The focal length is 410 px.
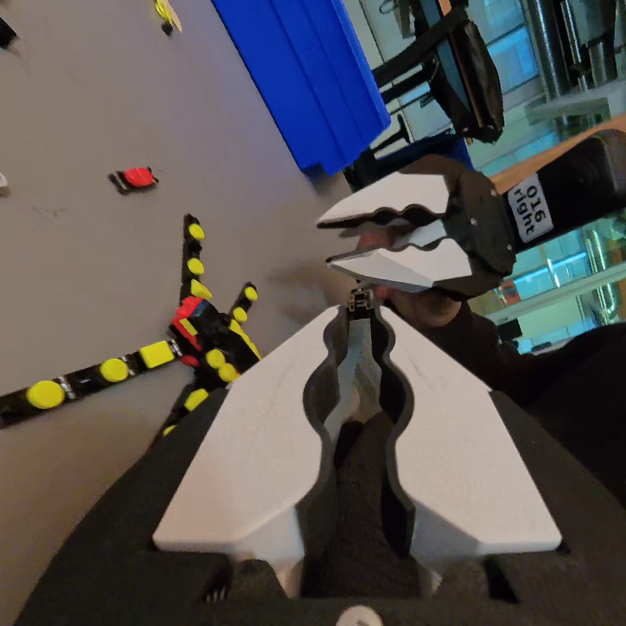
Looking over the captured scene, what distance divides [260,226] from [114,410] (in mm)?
200

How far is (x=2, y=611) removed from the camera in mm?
102

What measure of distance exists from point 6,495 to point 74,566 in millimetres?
68

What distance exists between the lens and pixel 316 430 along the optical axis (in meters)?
0.083

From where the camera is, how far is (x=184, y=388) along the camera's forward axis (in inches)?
7.18

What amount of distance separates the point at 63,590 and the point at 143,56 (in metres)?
0.292

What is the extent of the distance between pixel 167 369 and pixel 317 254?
25.9 cm

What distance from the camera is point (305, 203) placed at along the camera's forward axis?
0.447 m

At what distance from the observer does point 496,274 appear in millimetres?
272

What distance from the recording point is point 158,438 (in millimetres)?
159

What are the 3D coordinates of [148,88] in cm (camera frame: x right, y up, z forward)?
(-9.1, 12.6, 26.5)

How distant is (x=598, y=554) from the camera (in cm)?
5.4

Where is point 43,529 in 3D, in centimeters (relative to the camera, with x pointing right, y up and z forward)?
(-7.2, -5.9, 11.7)

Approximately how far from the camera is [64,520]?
12.2 cm

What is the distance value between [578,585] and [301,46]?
1.553 ft

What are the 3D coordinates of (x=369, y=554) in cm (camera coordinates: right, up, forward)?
(2.7, -11.4, 18.0)

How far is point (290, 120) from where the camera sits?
45.7 cm
